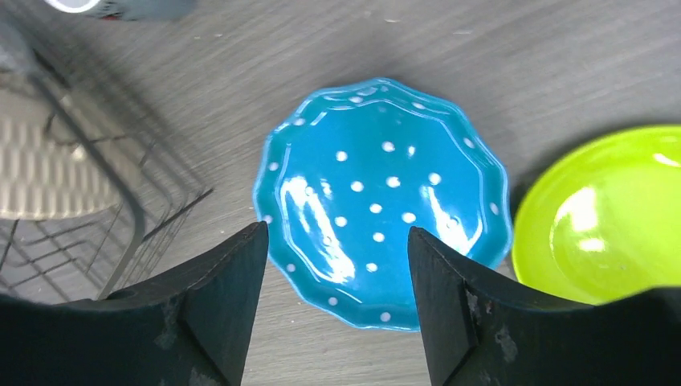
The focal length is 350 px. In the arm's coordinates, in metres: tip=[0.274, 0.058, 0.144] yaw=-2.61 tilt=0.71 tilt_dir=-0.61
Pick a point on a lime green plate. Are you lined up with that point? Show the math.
Lime green plate: pixel (597, 247)
Going straight down, the gripper lands at: (393, 178)
Gap right in the picture ≈ 0.142 m
Gap up in the picture ≈ -0.039 m
Picture right, in the arm's axes = (cos(yaw), sin(yaw)) = (cos(-2.61), sin(-2.61)) = (-0.862, -0.507)
Picture up, in the arm's axes = (-sin(yaw), cos(yaw)) = (0.507, -0.862)
Move = gap right · picture right + gap up · picture up = 0.142 · (-0.862, -0.507) + (-0.039) · (0.507, -0.862) = (-0.142, -0.038) m
Target = tip + move = (0.274, 0.058) + (-0.142, -0.038) = (0.132, 0.020) m
Distance to move = √((-0.142)² + (-0.038)²) = 0.147 m
Lined up (within 0.02 m)? 0.147 ≥ 0.02, so no
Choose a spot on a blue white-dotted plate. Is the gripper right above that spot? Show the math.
Blue white-dotted plate: pixel (379, 165)
Going straight down, the gripper lands at: (393, 178)
Gap right in the picture ≈ -0.011 m
Gap up in the picture ≈ 0.010 m
Picture right, in the arm's axes = (cos(yaw), sin(yaw)) = (cos(-2.61), sin(-2.61)) = (-0.862, -0.507)
Picture up, in the arm's axes = (-sin(yaw), cos(yaw)) = (0.507, -0.862)
Move = gap right · picture right + gap up · picture up = -0.011 · (-0.862, -0.507) + 0.010 · (0.507, -0.862) = (0.015, -0.003) m
Target = tip + move = (0.274, 0.058) + (0.015, -0.003) = (0.289, 0.055) m
Distance to move = √(0.015² + (-0.003)²) = 0.015 m
Lined up (within 0.02 m)? 0.015 < 0.02, so yes
